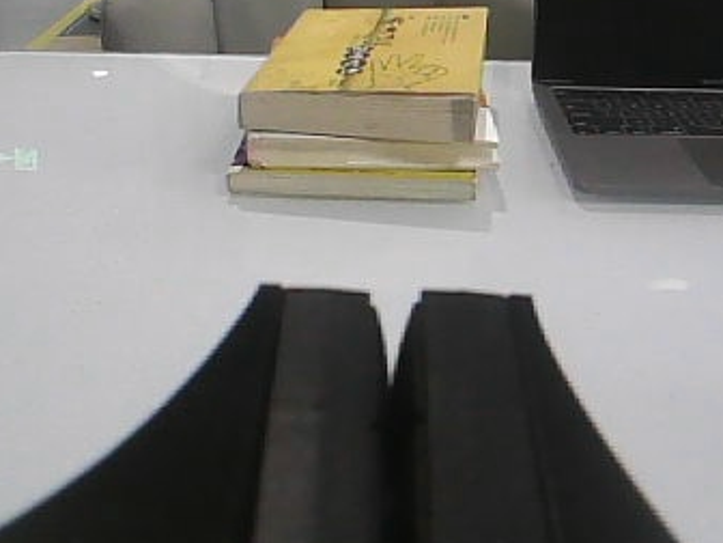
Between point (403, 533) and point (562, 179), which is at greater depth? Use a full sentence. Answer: Of the pair point (403, 533) and point (562, 179), the one farther out is point (562, 179).
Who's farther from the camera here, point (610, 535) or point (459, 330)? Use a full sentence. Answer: Comparing point (610, 535) with point (459, 330), the object at greater depth is point (459, 330).
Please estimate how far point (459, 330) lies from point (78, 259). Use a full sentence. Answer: Point (459, 330) and point (78, 259) are 0.492 metres apart.
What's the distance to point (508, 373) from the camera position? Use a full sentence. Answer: Point (508, 373) lies at roughly 0.101 metres from the camera.
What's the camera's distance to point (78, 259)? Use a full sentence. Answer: The image puts point (78, 259) at a depth of 0.572 metres.
